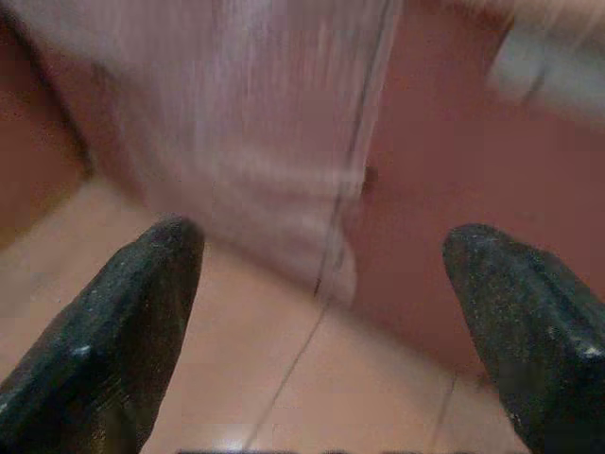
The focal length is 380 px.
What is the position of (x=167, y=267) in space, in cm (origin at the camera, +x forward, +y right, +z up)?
(7.5, -2.7, -0.9)

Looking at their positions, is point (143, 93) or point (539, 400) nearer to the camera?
point (539, 400)

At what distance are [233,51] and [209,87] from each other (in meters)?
0.07

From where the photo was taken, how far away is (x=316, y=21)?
290 mm

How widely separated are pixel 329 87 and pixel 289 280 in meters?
0.56

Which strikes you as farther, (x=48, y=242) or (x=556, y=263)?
(x=48, y=242)

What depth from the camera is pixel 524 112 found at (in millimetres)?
292

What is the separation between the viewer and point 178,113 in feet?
1.65

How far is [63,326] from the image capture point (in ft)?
0.19

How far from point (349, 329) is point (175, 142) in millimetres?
521

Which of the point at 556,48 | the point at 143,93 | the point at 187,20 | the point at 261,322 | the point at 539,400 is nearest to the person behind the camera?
the point at 539,400

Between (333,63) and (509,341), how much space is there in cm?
28.4

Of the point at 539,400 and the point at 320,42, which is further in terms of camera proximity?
the point at 320,42

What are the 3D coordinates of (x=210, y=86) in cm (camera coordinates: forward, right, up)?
(42.2, -10.3, 15.1)

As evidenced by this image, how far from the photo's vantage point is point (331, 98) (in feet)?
1.11

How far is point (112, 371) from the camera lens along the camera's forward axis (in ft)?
0.19

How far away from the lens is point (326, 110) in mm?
352

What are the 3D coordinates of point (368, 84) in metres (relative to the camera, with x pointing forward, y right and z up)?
(0.309, 0.054, 0.112)

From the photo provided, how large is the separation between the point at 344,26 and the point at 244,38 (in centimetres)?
10.4

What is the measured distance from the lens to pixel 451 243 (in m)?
0.10

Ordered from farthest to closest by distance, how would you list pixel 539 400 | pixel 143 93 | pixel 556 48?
pixel 143 93, pixel 556 48, pixel 539 400

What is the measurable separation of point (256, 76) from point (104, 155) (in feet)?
1.96

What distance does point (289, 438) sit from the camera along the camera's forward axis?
679mm
